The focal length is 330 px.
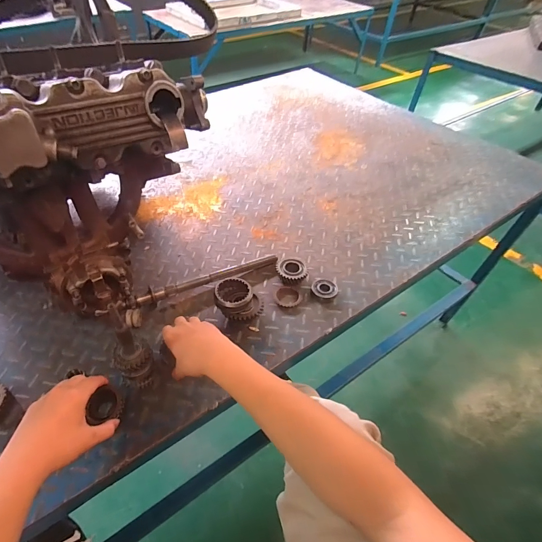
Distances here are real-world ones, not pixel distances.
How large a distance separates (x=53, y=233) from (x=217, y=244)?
0.33 metres

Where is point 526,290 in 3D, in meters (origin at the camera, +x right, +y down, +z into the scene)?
(1.064, 0.097, 1.526)

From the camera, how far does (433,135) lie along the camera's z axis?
115.2 centimetres

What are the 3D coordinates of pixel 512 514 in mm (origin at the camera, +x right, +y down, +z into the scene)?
(693, 713, 981)

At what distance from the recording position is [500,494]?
3.297 ft

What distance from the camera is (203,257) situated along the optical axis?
0.72m

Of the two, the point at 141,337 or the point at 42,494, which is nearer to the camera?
the point at 42,494

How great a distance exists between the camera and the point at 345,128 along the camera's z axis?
1186 mm

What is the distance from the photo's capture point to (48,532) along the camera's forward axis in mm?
591

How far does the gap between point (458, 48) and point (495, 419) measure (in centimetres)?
186.5

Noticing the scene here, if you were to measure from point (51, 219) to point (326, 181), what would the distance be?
695 millimetres

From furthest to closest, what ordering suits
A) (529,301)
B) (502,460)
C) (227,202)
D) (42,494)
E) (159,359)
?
(529,301)
(502,460)
(227,202)
(159,359)
(42,494)

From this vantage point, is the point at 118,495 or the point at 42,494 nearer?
the point at 42,494

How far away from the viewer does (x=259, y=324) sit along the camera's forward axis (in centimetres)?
60.3

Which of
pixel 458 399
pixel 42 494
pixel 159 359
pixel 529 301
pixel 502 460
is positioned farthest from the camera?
pixel 529 301

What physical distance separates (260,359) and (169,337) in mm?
166

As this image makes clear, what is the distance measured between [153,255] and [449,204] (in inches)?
29.07

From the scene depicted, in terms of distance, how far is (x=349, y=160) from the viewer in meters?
1.05

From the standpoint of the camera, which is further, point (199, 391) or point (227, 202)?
point (227, 202)

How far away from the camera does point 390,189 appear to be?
93.8 cm

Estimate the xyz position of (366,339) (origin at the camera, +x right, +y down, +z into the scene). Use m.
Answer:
(0.402, 0.307, 1.476)

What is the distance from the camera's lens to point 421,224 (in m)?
0.85

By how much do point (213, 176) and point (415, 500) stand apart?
863 millimetres
